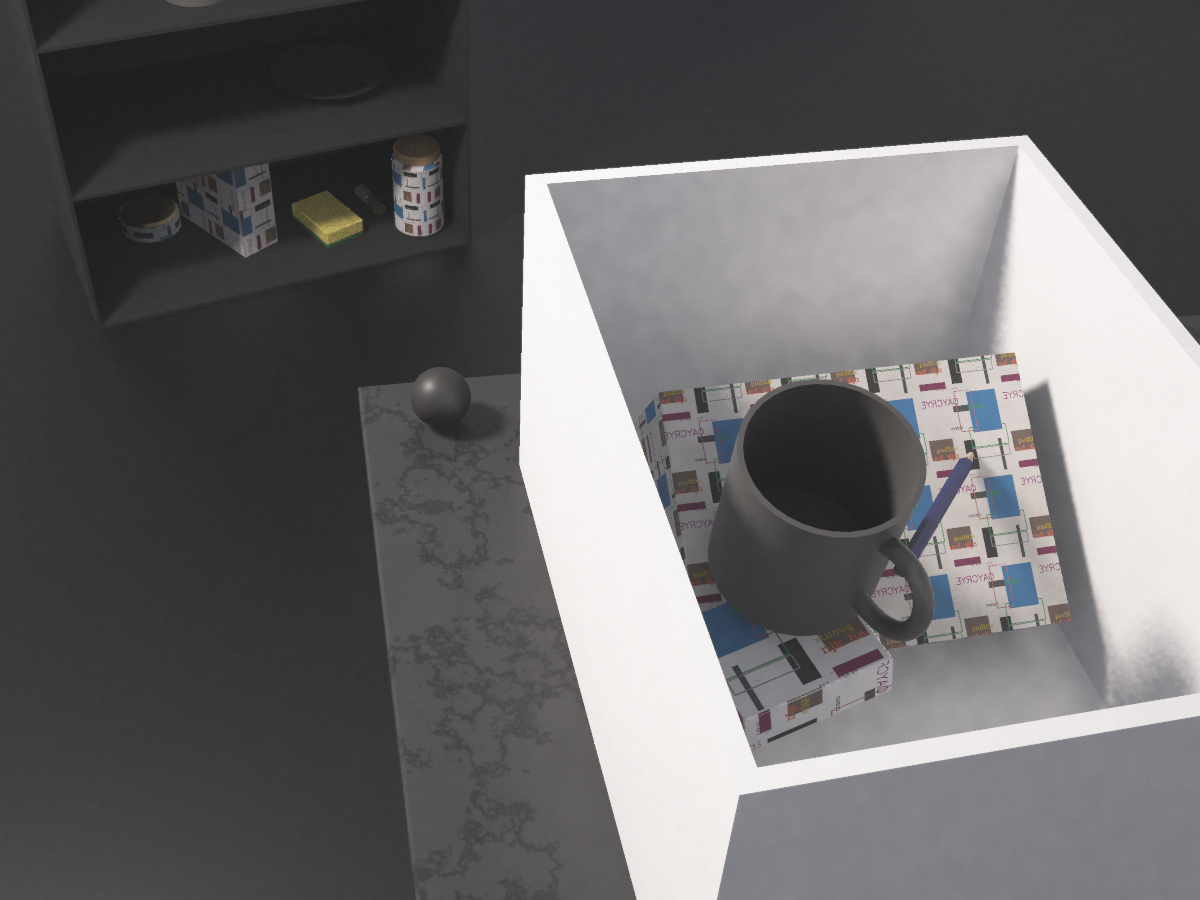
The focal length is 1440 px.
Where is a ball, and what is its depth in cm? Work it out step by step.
Location: (440, 397)
Edge pixels: (410, 397), (470, 397)
Size in the image = 470 − 410 = 60 px
Physical size ≈ 3.9 cm
Depth = focal length × physical size ÷ size in the image = 1440 × 3.9 ÷ 60 = 93.6 cm
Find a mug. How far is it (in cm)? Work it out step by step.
Location: (823, 483)
Edge pixels: (818, 634), (832, 380)
Size in the image = √((832 − 818)² + (634 − 380)²) = 254 px
Physical size ≈ 12.8 cm
Depth = focal length × physical size ÷ size in the image = 1440 × 12.8 ÷ 254 = 72.6 cm
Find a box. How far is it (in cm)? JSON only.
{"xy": [795, 672], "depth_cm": 70.9}
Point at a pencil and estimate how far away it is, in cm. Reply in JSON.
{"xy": [939, 507], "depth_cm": 75.7}
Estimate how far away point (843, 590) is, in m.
0.685
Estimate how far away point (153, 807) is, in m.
1.437
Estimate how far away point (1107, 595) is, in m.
0.799
